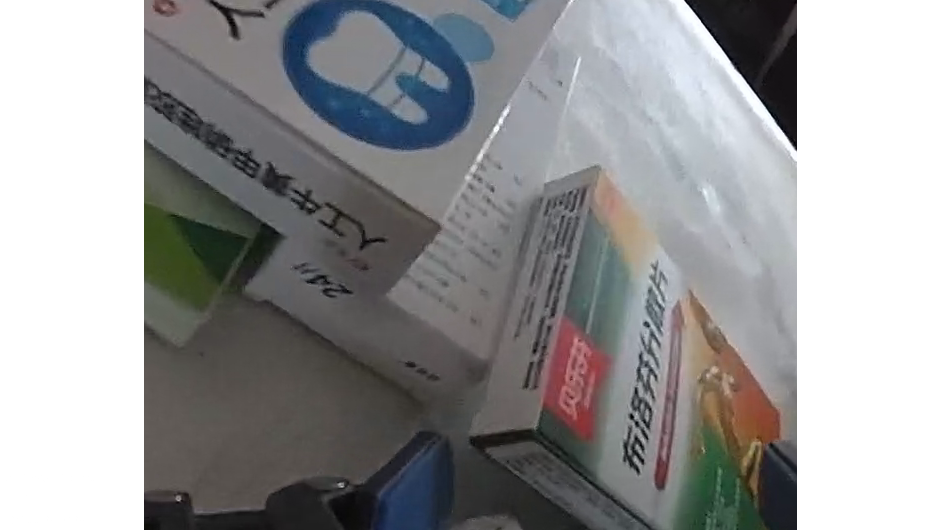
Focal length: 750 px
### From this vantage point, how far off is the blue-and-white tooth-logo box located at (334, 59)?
Approximately 0.147 m.

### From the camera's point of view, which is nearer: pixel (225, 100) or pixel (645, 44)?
Pixel (225, 100).

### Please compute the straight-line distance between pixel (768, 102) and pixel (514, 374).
Approximately 0.852 m.

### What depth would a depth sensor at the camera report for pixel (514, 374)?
Approximately 0.167 m.

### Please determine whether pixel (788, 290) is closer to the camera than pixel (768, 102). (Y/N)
Y.

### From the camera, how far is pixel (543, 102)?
Approximately 0.236 m.

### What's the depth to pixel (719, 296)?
Approximately 0.318 m.

